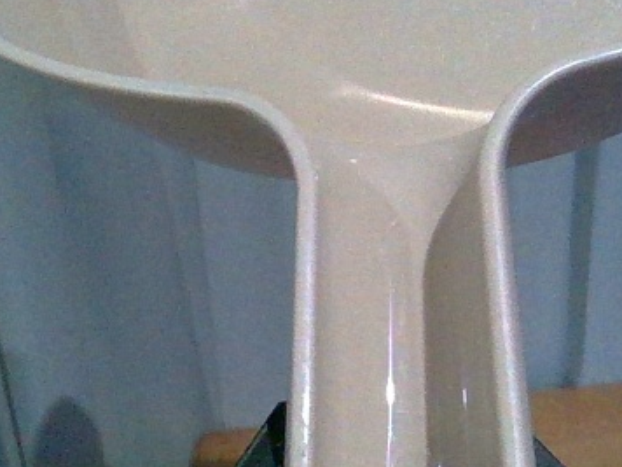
Measured from the camera, the farther of pixel <385, 291> and pixel <53, 345> is pixel <53, 345>.
Between pixel <343, 216> and pixel <559, 450>, the one that comes first in depth is pixel <343, 216>.
The range from the camera to pixel <303, 70> is 17.9 cm.
Looking through the camera, pixel <154, 58> is about 18.9 cm away.
